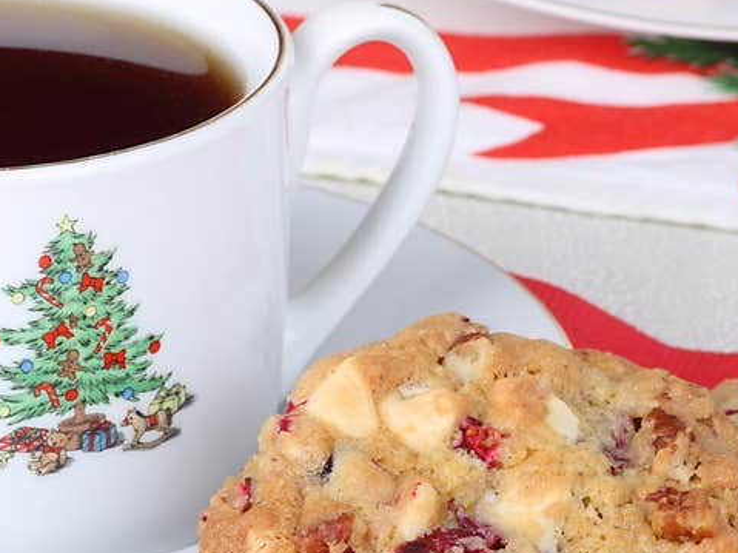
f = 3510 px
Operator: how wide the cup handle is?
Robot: 2.3cm.
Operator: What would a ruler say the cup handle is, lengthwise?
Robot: 6.0cm.
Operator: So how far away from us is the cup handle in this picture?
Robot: 54.2cm.
